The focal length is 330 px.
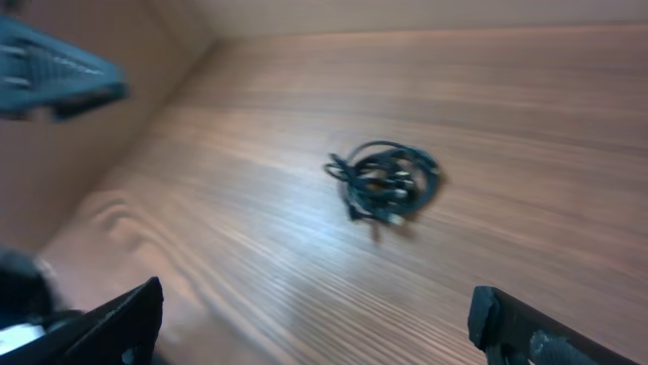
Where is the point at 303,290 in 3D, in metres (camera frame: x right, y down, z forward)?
(-0.025, 0.153, 0.462)

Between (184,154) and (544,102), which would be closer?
(544,102)

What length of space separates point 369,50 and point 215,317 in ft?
1.910

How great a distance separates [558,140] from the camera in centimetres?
42.5

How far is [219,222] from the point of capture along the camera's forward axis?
23.73 inches

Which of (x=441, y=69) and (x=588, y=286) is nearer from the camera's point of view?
(x=588, y=286)

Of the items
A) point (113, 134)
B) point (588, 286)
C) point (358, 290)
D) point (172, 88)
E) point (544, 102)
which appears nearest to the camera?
point (588, 286)

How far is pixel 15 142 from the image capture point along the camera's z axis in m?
0.729

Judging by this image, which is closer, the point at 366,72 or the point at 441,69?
the point at 441,69

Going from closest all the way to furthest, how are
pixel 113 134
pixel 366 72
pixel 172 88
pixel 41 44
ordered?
pixel 41 44
pixel 366 72
pixel 113 134
pixel 172 88

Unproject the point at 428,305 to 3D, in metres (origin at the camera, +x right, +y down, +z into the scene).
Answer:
(0.128, 0.146, 0.386)

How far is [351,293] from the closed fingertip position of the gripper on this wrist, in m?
0.357

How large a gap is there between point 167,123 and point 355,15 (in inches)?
21.94

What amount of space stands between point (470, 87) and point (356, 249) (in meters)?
0.319

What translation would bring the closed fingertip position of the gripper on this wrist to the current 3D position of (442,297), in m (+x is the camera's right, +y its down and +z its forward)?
(0.144, 0.101, 0.290)

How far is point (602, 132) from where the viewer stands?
40.7 cm

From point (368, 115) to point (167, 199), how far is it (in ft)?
1.503

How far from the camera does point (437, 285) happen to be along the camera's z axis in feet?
1.290

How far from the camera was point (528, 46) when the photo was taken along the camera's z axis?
20.62 inches

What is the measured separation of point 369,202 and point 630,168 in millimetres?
303

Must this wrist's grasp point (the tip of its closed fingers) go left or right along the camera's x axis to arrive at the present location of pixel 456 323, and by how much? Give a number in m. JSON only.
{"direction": "right", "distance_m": 0.152}

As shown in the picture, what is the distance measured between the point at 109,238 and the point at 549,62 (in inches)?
35.22

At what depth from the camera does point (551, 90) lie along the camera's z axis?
1.530 ft

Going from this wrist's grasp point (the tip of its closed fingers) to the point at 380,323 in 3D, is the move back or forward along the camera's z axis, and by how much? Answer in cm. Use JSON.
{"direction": "forward", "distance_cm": 30.3}

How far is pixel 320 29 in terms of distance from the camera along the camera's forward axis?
799mm

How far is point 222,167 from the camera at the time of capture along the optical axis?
682 millimetres

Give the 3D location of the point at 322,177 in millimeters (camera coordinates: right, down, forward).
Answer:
(3, -6, 557)
